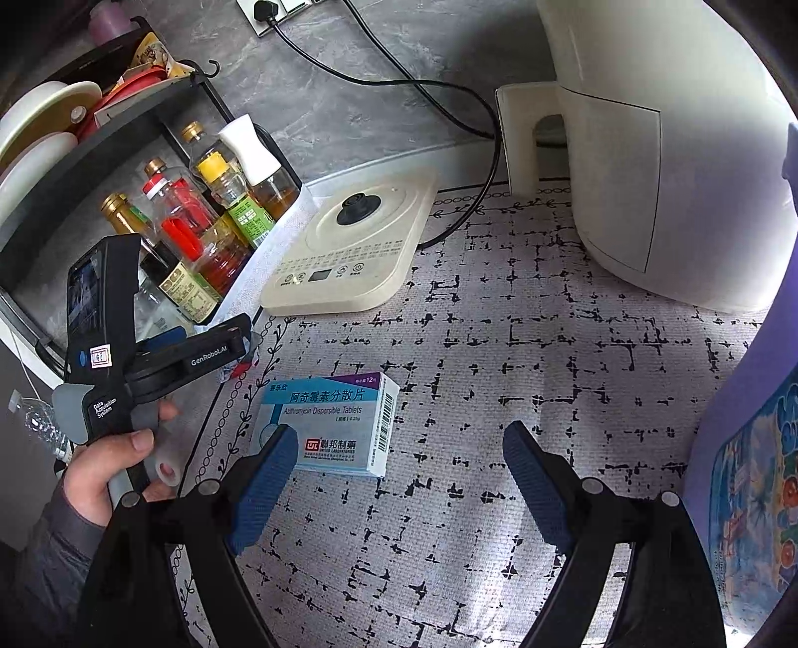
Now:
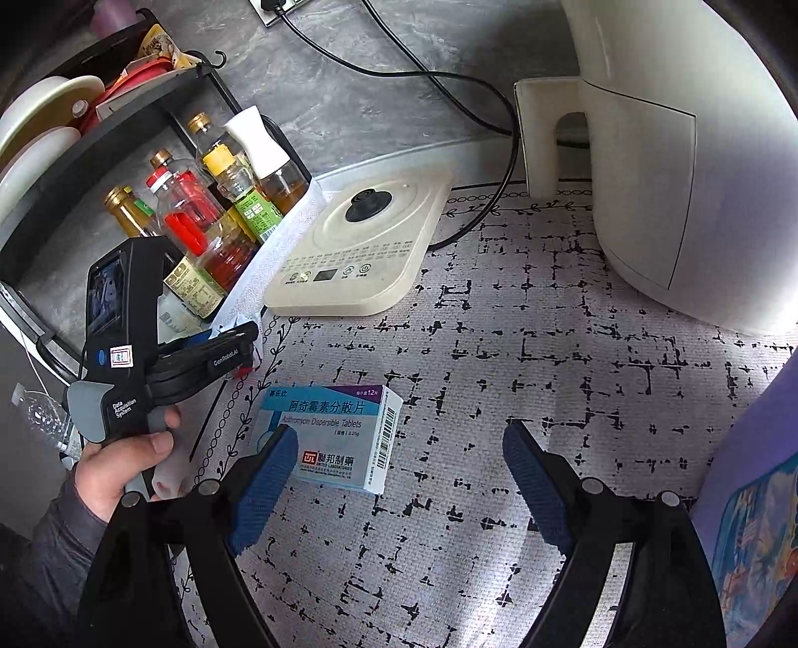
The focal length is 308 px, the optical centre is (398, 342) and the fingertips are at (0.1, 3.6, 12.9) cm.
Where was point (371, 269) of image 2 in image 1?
[364, 268]
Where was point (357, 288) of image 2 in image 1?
[351, 286]
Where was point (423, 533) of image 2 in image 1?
[426, 511]
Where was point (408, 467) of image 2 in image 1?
[408, 450]
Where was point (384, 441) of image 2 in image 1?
[384, 425]
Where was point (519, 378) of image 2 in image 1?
[508, 361]
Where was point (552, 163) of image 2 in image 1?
[532, 163]
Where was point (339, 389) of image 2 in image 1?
[339, 379]
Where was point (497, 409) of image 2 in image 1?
[489, 391]
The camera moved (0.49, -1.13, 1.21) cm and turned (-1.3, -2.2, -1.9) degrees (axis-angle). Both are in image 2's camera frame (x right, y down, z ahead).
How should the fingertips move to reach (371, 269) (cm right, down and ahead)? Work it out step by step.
Same point in image 1: (364, 268)
Lens distortion: small
Without the rotation = (364, 268) rotated by (1.3, 2.2, 1.9) degrees = (378, 260)
Disparity in y = 260 - 269 = -9 px, too small to triangulate
Estimated depth ~ 24.4 cm
Right of the camera = (x - centre x) * depth / focal length = (371 - 398) * 24.4 / 308 = -2.1 cm
Down from the camera = (y - centre y) * depth / focal length = (269 - 342) * 24.4 / 308 = -5.8 cm
From the fingertips = (right, down, depth) - fingertips = (-2.1, -5.8, 24.4) - (0.1, 3.6, 12.9) = (-2.2, -9.4, 11.5) cm
Is that point where the fingertips would close? no
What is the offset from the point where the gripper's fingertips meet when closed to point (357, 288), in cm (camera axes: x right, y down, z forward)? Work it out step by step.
Same point in image 1: (351, 286)
Lens distortion: too large to triangulate
Estimated depth ~ 23.8 cm
Right of the camera = (x - centre x) * depth / focal length = (357 - 398) * 23.8 / 308 = -3.2 cm
Down from the camera = (y - centre y) * depth / focal length = (288 - 342) * 23.8 / 308 = -4.2 cm
From the fingertips = (right, down, depth) - fingertips = (-3.2, -4.2, 23.8) - (0.1, 3.6, 12.9) = (-3.3, -7.8, 10.9) cm
Is that point where the fingertips would close? no
